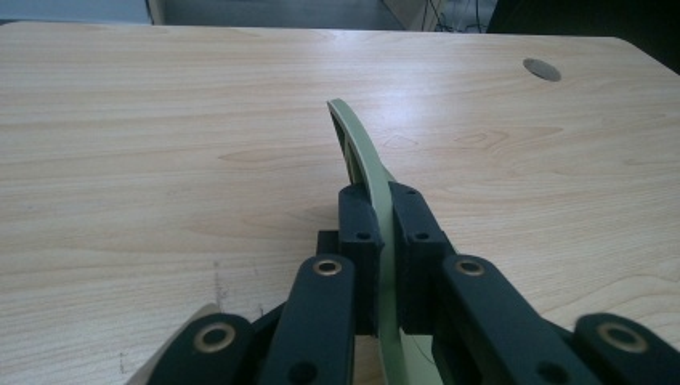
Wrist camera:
the spot at 661,305 depth (from camera) ... 230 millimetres
range offset the spot at 214,111 behind the plate at 361,153 ... 155 millimetres
true distance the plate at 361,153 to the spot at 214,111 ... 193 millimetres
estimated depth of the spot at 26,310 ... 162 millimetres
measured depth of the spot at 658,360 ... 51 millimetres
distance camera to the spot at 566,299 ... 218 millimetres
the spot at 130,254 camera distance ... 187 millimetres
